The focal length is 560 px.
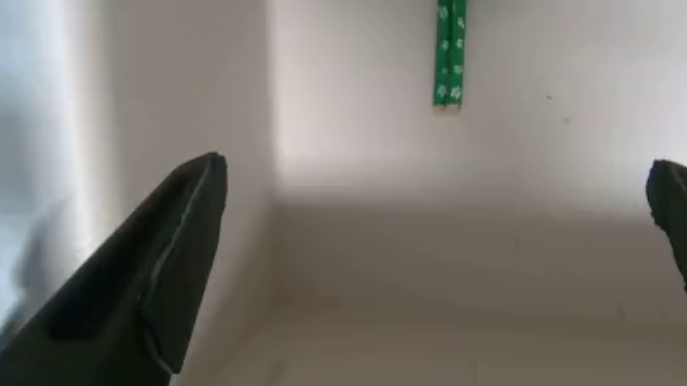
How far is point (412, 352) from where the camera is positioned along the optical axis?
0.864 ft

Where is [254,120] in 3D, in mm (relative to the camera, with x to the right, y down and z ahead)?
(-44, -36, 285)

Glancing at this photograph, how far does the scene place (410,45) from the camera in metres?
0.284

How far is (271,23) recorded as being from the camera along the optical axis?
0.965 feet

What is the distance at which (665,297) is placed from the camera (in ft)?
0.878

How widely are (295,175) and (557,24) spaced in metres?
0.158

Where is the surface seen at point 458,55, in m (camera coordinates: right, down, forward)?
(0.056, -0.067, 0.271)

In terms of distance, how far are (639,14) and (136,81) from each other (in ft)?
0.734

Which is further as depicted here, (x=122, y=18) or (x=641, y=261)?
(x=641, y=261)

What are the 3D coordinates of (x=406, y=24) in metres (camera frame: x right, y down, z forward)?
(0.032, -0.085, 0.282)

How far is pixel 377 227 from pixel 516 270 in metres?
0.078

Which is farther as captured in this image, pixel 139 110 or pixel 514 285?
pixel 514 285

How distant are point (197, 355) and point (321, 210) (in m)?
0.106

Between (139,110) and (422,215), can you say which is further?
(422,215)

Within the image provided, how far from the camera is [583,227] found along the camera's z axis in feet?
0.896

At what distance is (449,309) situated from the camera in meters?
0.303

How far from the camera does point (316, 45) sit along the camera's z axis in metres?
0.294

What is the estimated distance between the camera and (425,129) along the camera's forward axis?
29.1 cm

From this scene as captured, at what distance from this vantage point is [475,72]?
27.9 centimetres

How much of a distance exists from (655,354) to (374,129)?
0.577ft

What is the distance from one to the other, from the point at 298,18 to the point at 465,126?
0.335 ft
